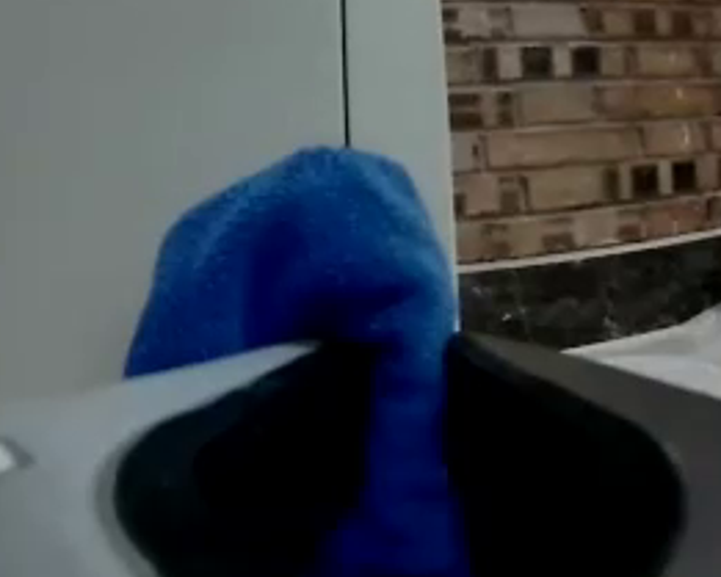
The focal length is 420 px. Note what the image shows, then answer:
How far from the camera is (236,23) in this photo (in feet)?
0.361

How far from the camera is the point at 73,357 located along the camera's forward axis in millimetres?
147

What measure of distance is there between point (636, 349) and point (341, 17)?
57.1cm

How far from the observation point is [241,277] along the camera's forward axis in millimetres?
108

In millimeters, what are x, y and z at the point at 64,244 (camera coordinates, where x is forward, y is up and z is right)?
(135, 9, -103)

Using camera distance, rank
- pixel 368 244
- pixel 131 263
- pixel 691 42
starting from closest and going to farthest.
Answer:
pixel 368 244, pixel 131 263, pixel 691 42

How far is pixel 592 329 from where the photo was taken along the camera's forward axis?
566 millimetres

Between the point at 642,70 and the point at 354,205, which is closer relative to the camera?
the point at 354,205

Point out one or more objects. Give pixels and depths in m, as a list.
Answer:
- blue cloth [305,310]: 0.107 m

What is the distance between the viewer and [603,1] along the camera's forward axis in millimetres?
442

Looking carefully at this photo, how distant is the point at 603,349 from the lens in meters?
0.544

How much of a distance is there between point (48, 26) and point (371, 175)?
5.28 inches

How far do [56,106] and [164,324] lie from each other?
0.294 ft

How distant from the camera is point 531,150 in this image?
511mm

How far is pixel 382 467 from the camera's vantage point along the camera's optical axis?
0.111 m

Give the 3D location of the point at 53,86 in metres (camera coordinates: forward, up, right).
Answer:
(0.121, 0.061, -0.112)

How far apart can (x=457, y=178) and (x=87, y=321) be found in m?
0.471

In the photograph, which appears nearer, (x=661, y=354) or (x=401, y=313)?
(x=401, y=313)
